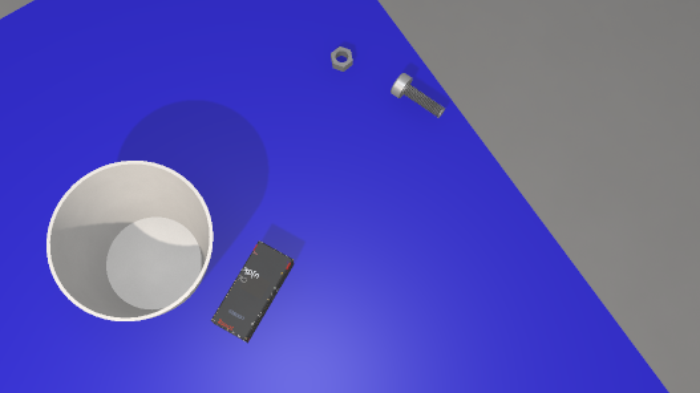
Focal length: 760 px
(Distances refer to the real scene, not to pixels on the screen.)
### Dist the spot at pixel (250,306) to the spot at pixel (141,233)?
8.5cm

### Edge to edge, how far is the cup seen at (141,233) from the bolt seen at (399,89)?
14.6cm

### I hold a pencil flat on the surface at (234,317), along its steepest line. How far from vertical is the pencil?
90 deg

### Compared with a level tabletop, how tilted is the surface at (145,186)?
77 deg

